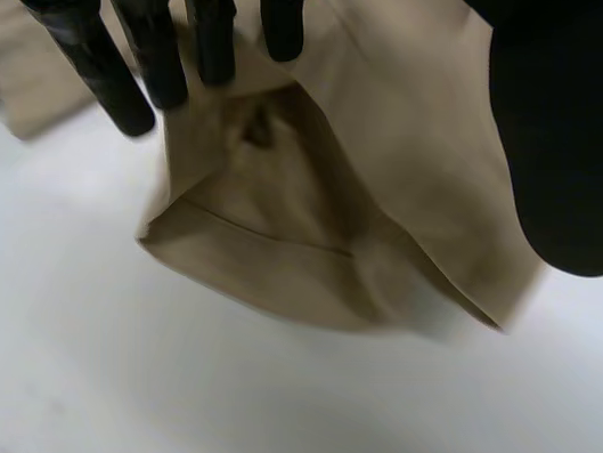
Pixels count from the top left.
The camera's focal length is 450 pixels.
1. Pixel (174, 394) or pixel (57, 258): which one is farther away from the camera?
pixel (57, 258)
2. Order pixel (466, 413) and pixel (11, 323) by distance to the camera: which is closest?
pixel (466, 413)
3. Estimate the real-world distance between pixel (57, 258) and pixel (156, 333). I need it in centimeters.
8.7
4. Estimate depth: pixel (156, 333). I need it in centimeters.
24.3
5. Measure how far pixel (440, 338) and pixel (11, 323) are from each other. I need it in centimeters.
24.8
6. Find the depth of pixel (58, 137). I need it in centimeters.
30.8
